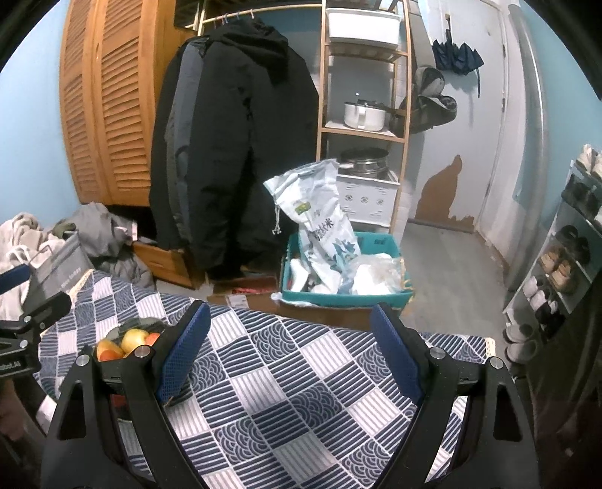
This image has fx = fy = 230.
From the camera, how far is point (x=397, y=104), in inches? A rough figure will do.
30
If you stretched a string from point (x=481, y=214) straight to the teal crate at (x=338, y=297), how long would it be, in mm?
1644
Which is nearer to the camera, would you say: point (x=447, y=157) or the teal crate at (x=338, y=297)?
teal crate at (x=338, y=297)
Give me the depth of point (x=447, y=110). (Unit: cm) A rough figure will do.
53
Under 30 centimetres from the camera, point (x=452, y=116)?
no
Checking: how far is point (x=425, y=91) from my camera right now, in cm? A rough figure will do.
58
